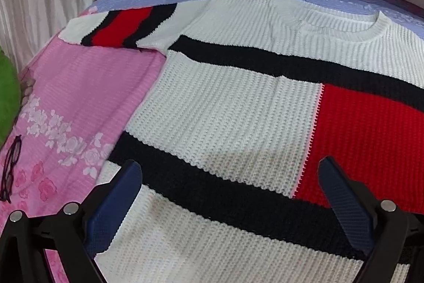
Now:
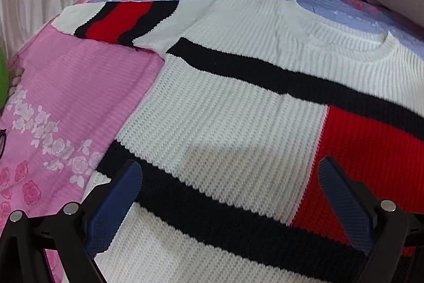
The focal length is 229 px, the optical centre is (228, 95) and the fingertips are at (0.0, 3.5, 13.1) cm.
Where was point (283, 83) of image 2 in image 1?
[278, 67]
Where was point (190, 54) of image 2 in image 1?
[190, 49]
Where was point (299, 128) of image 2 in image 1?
[296, 106]
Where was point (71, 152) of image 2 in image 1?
[84, 147]
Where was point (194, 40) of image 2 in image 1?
[193, 36]
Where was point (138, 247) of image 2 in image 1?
[148, 228]
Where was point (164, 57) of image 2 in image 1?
[166, 54]
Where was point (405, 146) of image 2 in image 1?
[404, 116]
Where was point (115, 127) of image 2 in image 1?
[124, 120]
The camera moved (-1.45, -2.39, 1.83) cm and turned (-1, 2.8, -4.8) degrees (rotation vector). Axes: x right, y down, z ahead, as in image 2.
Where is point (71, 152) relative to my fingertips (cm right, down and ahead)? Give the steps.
In image 1: (84, 147)
Lens distortion: too large to triangulate
Depth by eye ≈ 24.0 cm
Right of the camera ≈ -20.4 cm
Down from the camera ≈ 7.5 cm
Offset = (right, down, depth) − fingertips = (-20.4, 7.5, 24.0) − (0.0, 3.5, 13.1) = (-20.4, 4.0, 10.9) cm
Between the fingers? no
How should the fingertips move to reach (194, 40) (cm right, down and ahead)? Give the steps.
In image 1: (193, 36)
Lens distortion: small
With the camera's turn undone = (193, 36) rotated by (1, -2.8, 4.8) degrees = (187, 28)
Disparity in y = 28 − 40 = -12 px
Pixels from centre = 28 − 95 = -67 px
Depth = (focal length × move down − pixels from centre × move ahead) / disparity = (229 × (-2.39) − (-67) × 1.83) / (-12) = (-547.31 − (-122.61)) / (-12) = -424.7 / (-12) = 35.4 cm
Right of the camera ≈ -5.4 cm
Down from the camera ≈ -8.7 cm
Offset = (right, down, depth) − fingertips = (-5.4, -8.7, 35.4) − (0.0, 3.5, 13.1) = (-5.4, -12.2, 22.3) cm
Between the fingers? no
